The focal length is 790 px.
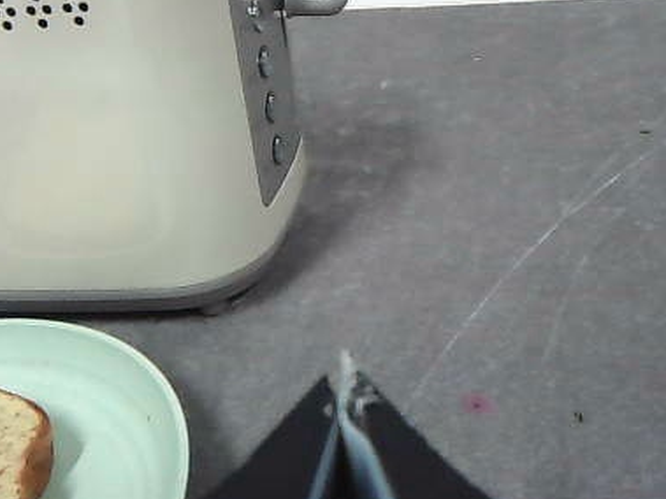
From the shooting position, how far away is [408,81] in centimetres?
59.2

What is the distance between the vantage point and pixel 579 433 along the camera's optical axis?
285 millimetres

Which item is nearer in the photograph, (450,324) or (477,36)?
(450,324)

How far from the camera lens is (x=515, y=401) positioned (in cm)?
30.1

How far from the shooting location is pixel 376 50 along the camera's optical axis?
65.6 centimetres

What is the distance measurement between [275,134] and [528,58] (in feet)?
1.040

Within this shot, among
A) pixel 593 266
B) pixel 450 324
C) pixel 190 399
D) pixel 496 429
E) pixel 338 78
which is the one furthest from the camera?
pixel 338 78

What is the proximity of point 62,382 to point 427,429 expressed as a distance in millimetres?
147

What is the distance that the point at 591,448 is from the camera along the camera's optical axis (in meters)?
0.279

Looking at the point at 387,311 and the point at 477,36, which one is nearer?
the point at 387,311

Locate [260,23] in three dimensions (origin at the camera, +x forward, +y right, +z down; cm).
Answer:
(34.1, -3.1, -9.7)

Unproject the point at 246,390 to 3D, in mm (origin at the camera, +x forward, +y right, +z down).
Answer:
(321, -35, 57)

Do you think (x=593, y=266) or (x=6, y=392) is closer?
(x=6, y=392)

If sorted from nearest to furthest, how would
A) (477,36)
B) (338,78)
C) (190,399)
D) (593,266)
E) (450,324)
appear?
(190,399)
(450,324)
(593,266)
(338,78)
(477,36)

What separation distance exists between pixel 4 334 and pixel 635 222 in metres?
0.300

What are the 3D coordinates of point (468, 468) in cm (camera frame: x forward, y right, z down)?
(27.7, 4.7, 7.6)

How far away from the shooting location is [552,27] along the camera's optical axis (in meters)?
0.664

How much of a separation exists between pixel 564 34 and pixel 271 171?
0.382m

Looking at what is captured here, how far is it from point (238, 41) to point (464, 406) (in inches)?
6.68

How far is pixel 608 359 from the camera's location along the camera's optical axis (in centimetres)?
31.6

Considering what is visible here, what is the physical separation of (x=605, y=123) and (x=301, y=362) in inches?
11.00

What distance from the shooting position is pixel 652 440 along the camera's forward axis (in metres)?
0.280

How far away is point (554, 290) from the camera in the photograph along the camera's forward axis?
35.7 centimetres
